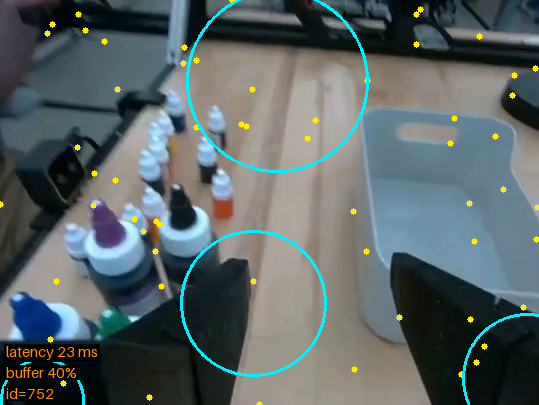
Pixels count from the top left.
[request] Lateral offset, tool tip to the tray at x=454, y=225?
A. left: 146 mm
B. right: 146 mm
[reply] B.
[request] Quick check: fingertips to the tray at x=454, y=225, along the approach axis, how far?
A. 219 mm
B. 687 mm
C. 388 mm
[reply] A.
